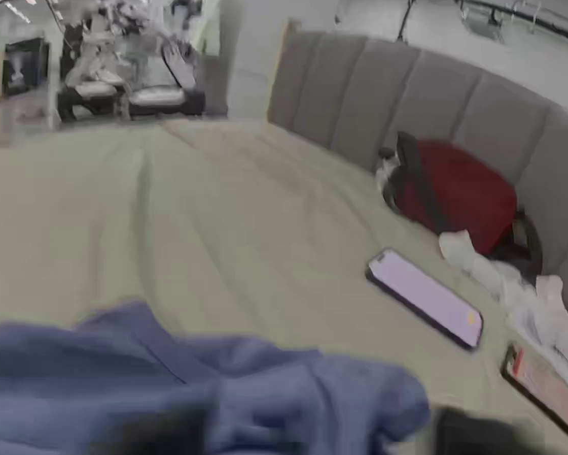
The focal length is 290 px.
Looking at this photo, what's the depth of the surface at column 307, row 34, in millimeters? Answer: Around 814 mm
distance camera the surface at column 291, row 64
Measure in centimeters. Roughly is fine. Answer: Around 88 cm
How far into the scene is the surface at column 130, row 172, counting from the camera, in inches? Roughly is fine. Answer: Around 17 in
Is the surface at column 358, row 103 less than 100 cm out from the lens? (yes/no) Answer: Yes
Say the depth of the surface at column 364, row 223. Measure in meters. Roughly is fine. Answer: Around 0.45 m
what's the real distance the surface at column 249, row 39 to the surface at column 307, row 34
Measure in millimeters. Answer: Around 2119 mm
